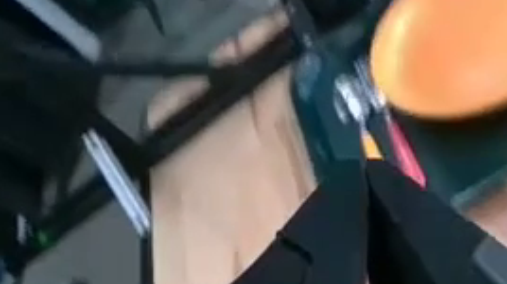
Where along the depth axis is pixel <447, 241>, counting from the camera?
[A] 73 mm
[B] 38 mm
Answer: A
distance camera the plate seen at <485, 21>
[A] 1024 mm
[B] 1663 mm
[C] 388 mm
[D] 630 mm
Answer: D
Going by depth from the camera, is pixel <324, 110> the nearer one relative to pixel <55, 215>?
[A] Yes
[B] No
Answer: A
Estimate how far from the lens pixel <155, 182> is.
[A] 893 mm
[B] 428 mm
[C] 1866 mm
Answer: A
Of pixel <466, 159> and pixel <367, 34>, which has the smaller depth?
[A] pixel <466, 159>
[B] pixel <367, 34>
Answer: A
